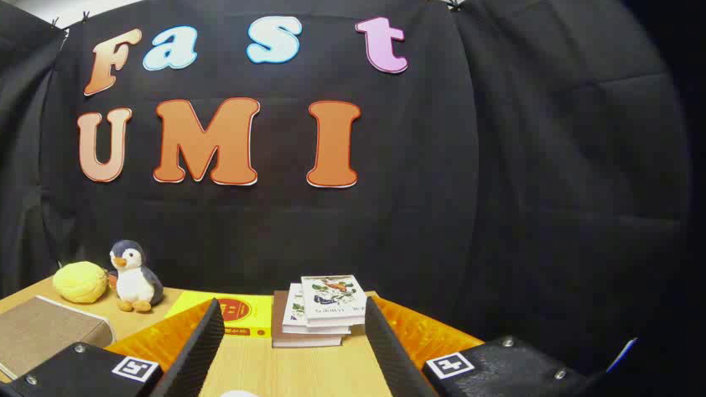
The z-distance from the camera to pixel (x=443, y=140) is 91.1 cm.
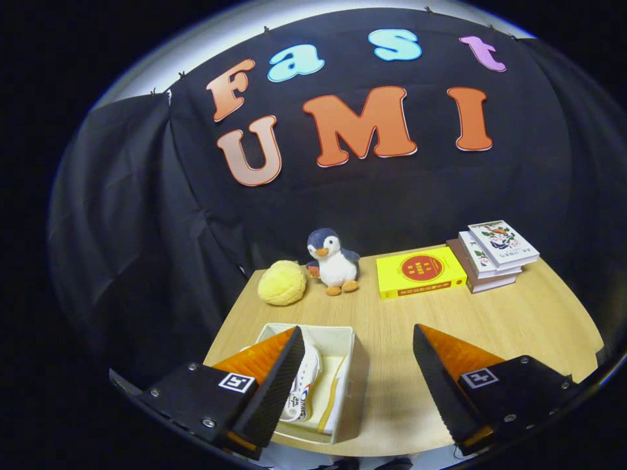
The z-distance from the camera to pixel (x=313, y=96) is 62.5 cm.
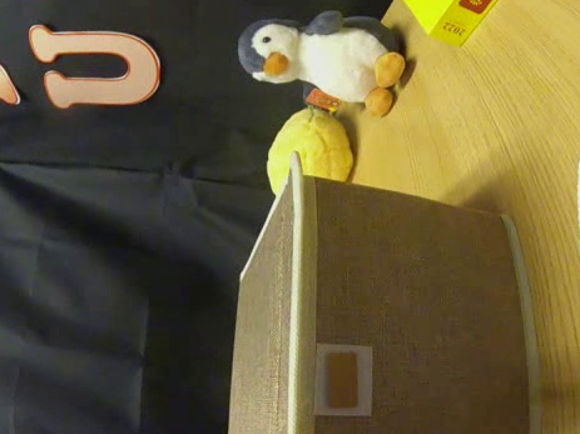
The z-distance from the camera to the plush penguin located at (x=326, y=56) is 48.3 cm.
